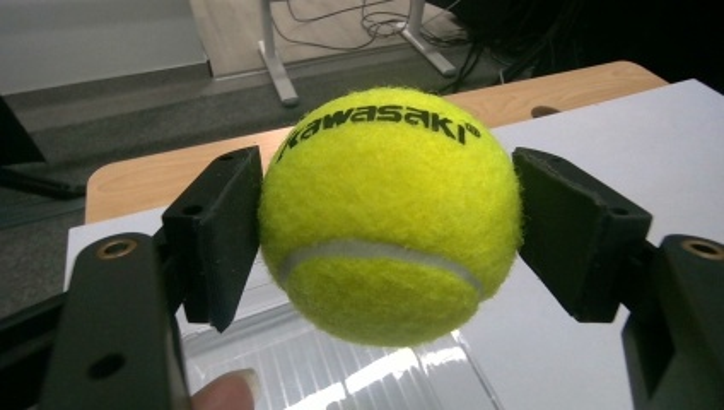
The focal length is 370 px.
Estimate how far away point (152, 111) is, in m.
1.494
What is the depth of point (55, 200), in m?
1.162
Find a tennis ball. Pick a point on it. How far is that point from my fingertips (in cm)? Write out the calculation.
Where the fingertips would meet: pixel (378, 189), depth ≈ 10.8 cm
Tennis ball: pixel (390, 200), depth ≈ 7.9 cm
Ahead = object depth − fingertip depth = 7.9 − 10.8 = -2.9 cm
Right of the fingertips ≈ 0.1 cm
Down from the fingertips ≈ 0.4 cm
Straight-line distance = √(ahead² + right² + down²) = √((-2.9)² + 0.1² + 0.4²) = 2.9 cm
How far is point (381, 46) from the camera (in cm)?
199.1
